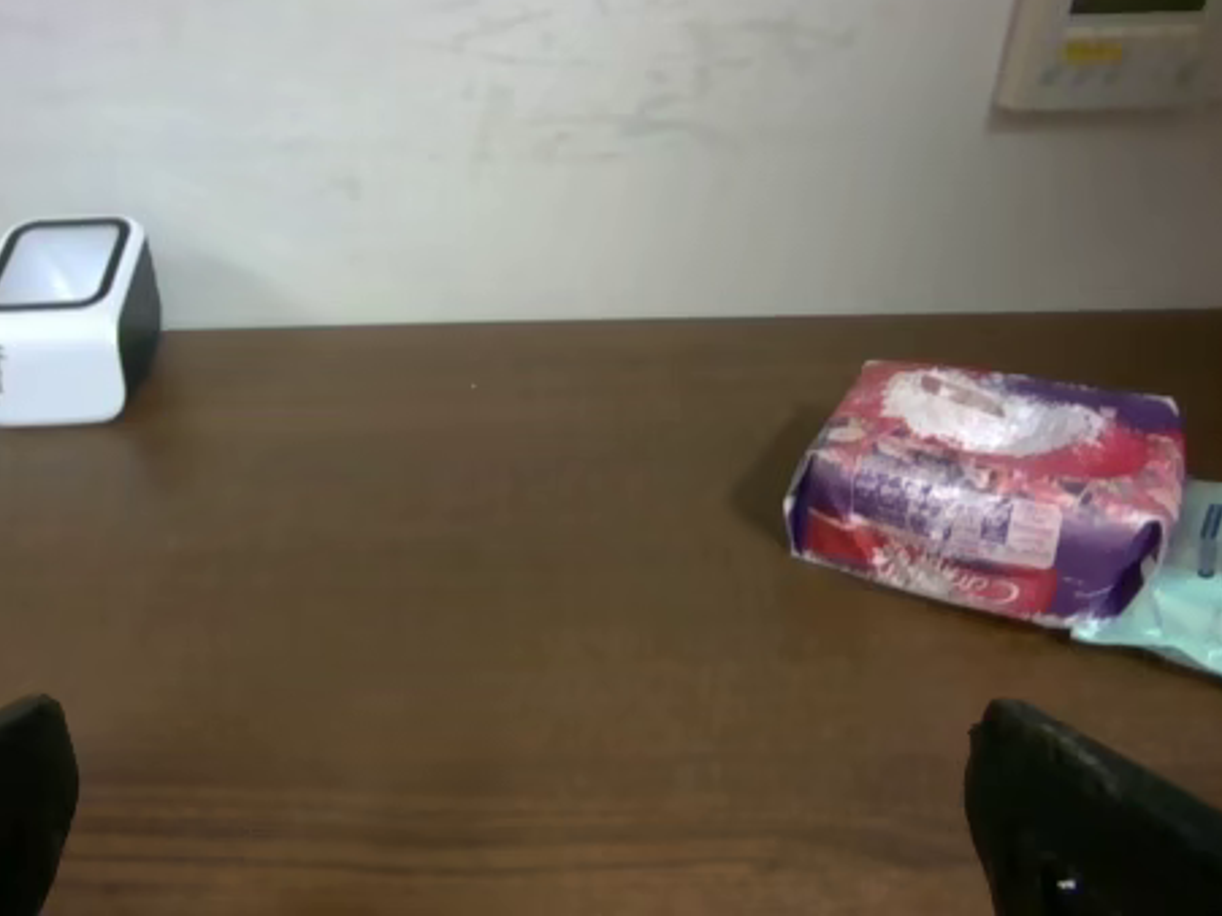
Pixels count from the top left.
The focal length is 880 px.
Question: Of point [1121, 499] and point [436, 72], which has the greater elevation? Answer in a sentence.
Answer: Of point [1121, 499] and point [436, 72], point [436, 72] is higher.

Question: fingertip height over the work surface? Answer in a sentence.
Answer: To bring its tips level with the work surface, the hand must descend 169 millimetres.

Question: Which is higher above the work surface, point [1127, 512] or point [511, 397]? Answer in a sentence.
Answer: Of point [1127, 512] and point [511, 397], point [1127, 512] is higher.

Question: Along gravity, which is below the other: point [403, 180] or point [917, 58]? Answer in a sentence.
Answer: The one that's lower is point [403, 180].

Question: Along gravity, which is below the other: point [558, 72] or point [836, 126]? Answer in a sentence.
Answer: The one that's lower is point [836, 126].

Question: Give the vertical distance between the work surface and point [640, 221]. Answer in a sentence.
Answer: Point [640, 221] is 71 millimetres above the work surface.

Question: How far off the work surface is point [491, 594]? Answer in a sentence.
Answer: Relative to the work surface, the height of point [491, 594] is 0 millimetres.

